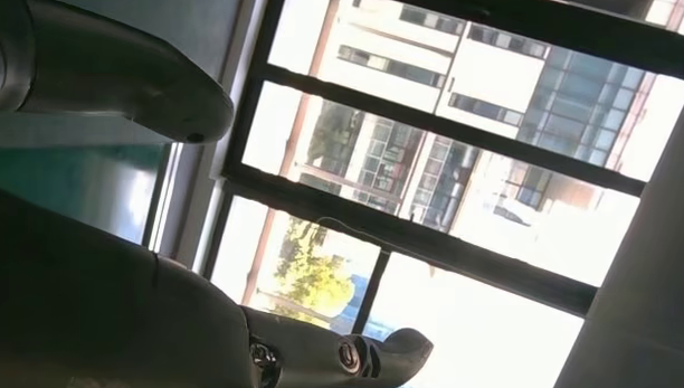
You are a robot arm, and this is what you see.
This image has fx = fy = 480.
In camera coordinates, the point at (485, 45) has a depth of 2.20 m.
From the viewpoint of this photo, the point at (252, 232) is 2.35 m away.
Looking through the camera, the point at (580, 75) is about 2.15 m away.
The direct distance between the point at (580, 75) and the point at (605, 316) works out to 1.01 m.
